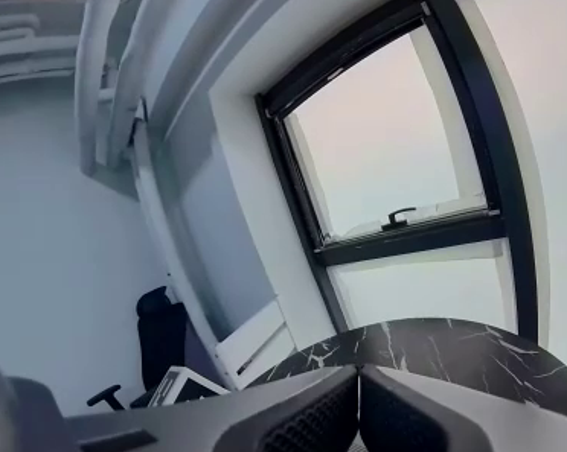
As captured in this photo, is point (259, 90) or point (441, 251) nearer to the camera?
point (441, 251)

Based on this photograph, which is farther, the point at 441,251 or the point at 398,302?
the point at 398,302

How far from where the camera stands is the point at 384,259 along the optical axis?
94.0 centimetres

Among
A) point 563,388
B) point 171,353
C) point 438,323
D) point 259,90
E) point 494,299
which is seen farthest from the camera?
point 171,353

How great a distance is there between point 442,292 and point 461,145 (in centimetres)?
59.7

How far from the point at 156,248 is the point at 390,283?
1.401m

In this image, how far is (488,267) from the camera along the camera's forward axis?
23.80 inches

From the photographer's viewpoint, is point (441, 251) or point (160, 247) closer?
point (441, 251)

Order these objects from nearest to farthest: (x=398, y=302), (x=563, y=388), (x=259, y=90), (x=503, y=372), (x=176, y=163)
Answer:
(x=563, y=388)
(x=503, y=372)
(x=398, y=302)
(x=259, y=90)
(x=176, y=163)

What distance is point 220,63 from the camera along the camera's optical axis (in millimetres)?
939

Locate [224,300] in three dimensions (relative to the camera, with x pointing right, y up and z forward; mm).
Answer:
(-388, -461, 1471)

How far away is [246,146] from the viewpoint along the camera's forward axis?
110.3 centimetres

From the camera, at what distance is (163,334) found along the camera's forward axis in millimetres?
1341

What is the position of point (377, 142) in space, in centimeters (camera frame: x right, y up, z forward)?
(35.9, 35.2, 86.7)

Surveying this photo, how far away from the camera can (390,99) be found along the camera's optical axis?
0.783 m

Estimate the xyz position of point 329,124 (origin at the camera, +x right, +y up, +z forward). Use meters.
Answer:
(0.189, 0.469, 1.017)

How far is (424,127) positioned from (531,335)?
88.3cm

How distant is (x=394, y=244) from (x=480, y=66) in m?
0.706

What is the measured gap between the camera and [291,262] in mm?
1103

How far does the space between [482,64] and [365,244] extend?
2.616ft

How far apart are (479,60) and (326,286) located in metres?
1.141

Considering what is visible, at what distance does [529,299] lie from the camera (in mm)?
439

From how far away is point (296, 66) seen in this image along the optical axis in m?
1.001
